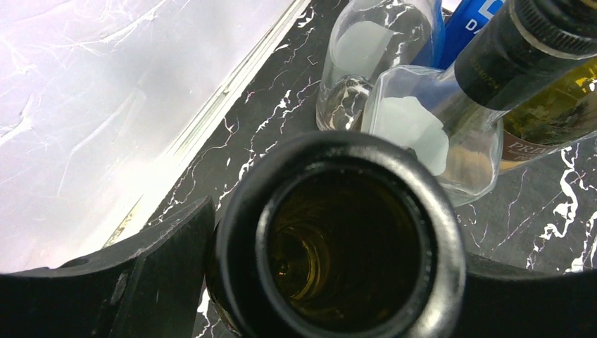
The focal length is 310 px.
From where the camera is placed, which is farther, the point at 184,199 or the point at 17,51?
the point at 184,199

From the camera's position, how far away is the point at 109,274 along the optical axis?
66 millimetres

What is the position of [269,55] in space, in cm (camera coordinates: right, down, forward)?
(-3.0, -14.8, 38.8)

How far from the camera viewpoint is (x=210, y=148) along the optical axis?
0.346 meters

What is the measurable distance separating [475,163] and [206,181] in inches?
10.42

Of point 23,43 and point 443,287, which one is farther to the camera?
point 23,43

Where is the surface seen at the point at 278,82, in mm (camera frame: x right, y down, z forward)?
(-18, -110, 376)

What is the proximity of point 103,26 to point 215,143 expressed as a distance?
161 millimetres

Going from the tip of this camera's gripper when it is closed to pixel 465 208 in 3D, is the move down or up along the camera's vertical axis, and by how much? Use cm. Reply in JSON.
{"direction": "down", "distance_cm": 2.3}

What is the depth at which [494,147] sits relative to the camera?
0.140m

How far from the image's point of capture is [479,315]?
59 millimetres

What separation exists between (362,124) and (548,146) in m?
0.115

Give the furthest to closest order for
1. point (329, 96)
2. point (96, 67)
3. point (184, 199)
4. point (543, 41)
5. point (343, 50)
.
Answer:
point (184, 199) > point (329, 96) > point (343, 50) > point (96, 67) > point (543, 41)

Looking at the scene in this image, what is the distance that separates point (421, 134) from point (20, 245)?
0.312 metres

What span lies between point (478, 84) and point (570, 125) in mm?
109

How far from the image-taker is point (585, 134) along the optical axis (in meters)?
0.173

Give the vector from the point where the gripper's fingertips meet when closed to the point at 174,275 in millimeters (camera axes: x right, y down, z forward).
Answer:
(-37, 17, -50)

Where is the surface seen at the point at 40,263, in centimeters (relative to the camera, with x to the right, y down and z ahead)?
(-23.1, 8.4, 27.5)

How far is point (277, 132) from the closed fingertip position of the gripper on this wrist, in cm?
21.6

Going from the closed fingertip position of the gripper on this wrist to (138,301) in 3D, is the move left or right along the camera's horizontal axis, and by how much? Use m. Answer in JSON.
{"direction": "left", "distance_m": 0.037}

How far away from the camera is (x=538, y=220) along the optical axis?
0.336 metres

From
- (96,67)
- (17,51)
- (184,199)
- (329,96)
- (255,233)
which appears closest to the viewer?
(255,233)

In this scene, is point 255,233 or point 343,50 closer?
point 255,233

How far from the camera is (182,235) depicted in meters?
0.107

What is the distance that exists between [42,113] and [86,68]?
4.3 centimetres

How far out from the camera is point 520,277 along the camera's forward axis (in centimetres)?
5.5

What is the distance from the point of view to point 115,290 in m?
0.067
